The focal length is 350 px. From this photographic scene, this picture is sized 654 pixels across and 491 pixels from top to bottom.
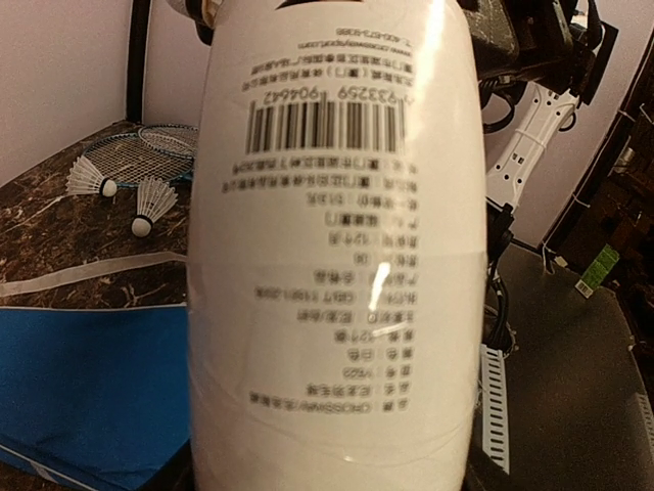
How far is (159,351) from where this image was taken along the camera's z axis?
1.000ft

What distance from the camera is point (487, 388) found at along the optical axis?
37.3cm

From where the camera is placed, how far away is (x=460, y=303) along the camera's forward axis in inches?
2.04

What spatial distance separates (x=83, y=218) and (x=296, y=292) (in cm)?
51.2

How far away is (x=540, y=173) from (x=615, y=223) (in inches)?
137.22

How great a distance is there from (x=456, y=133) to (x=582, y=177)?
0.74m

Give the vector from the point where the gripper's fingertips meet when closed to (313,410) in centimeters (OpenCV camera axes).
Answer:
(-0.3, -3.1, -4.7)

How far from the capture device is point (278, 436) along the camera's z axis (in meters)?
0.05

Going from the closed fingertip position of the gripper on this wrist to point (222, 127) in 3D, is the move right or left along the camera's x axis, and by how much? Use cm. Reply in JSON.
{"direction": "left", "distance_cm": 1.8}

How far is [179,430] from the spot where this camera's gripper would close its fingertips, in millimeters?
225

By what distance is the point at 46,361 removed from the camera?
0.807 feet

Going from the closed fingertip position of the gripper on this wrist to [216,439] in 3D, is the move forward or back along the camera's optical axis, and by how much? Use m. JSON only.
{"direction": "back", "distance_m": 0.041}

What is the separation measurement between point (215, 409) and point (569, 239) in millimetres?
812

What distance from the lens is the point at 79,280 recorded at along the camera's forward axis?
350mm

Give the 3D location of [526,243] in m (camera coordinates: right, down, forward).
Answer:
(0.466, -0.007, 0.690)

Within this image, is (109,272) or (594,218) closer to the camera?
(109,272)

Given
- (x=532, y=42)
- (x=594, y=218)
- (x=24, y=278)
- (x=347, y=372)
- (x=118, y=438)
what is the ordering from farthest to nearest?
1. (x=594, y=218)
2. (x=24, y=278)
3. (x=118, y=438)
4. (x=532, y=42)
5. (x=347, y=372)

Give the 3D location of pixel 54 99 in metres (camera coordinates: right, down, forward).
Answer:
(-0.511, -0.285, 0.505)

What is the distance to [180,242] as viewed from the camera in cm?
44.4

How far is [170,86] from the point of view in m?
0.71

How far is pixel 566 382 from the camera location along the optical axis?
0.40 meters

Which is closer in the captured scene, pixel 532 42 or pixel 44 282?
pixel 532 42

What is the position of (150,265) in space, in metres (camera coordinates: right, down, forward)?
(-0.207, 0.023, 0.401)

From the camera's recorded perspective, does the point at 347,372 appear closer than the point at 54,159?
Yes

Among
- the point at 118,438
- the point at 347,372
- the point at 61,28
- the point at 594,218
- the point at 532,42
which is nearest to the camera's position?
the point at 347,372

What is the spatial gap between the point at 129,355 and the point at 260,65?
0.32m

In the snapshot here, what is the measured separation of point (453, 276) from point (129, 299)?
15.25 inches
